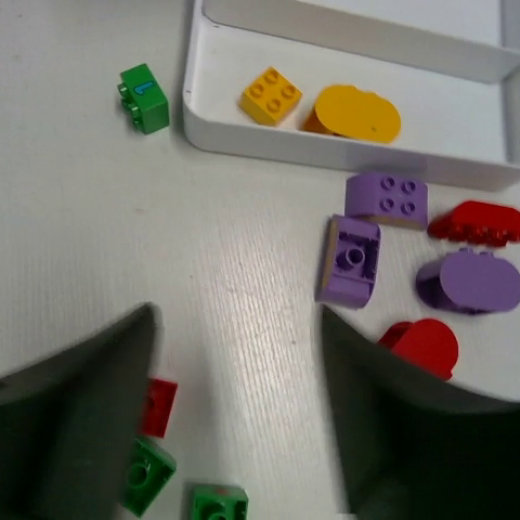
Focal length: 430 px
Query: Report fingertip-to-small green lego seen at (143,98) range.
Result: about 19.0 cm
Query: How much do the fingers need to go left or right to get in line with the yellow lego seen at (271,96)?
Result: 1.7 cm to the right
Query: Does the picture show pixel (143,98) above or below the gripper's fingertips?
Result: above
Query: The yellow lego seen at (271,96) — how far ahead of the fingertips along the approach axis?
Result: about 20.1 cm
